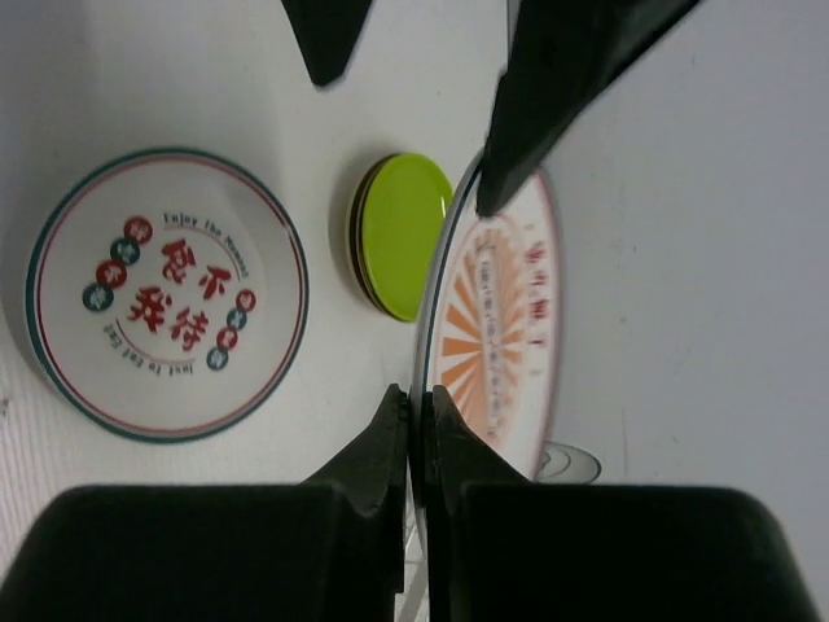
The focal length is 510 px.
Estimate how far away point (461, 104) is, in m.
0.564
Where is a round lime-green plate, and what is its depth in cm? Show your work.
Pixel: (409, 193)
Opposite edges: (379, 297), (420, 156)
Span in the image = √((420 - 379)² + (297 - 156)²) = 147 px
Real span ≈ 13.5 cm
Depth = focal length × real span / span in the image = 510 × 13.5 / 147 = 46.8 cm
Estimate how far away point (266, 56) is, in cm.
35.2
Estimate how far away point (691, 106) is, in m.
0.597
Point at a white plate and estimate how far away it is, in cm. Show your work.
Pixel: (169, 275)
Opposite edges: (66, 396), (269, 193)
Span in the image = √((269 - 66)² + (396 - 193)²) = 287 px
Real span ≈ 17.1 cm
Depth = focal length × real span / span in the image = 510 × 17.1 / 287 = 30.4 cm
